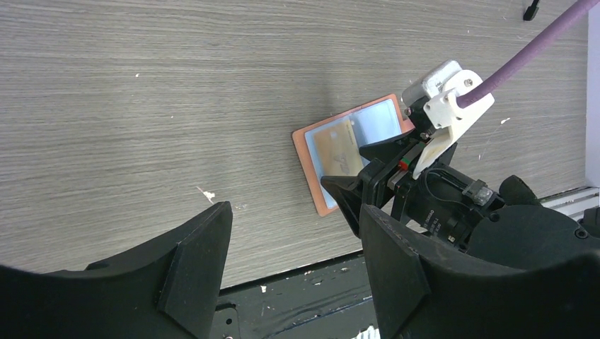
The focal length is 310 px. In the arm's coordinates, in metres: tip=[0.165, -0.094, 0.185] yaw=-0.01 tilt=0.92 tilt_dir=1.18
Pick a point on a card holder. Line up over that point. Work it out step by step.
Card holder: at (332, 152)
Spot straight below the gripper: (218, 182)
Offset right in the picture ≈ 0.132 m
Offset up in the picture ≈ 0.030 m
Picture right, in the arm's axes = (cos(yaw), sin(yaw)) = (cos(-0.01), sin(-0.01)) = (1.000, -0.010)
Picture up, in the arm's axes = (-sin(yaw), cos(yaw)) = (0.010, 1.000)
Move = offset right × picture right + offset up × picture up = 0.132 × (1.000, -0.010) + 0.030 × (0.010, 1.000) = (0.132, 0.029) m
Goal = tip + move = (0.165, -0.094) + (0.132, 0.029) = (0.297, -0.065) m
Distance to move = √(0.132² + 0.029²) = 0.135 m
Already lined up (within 0.02 m)? 0.135 ≥ 0.02, so no
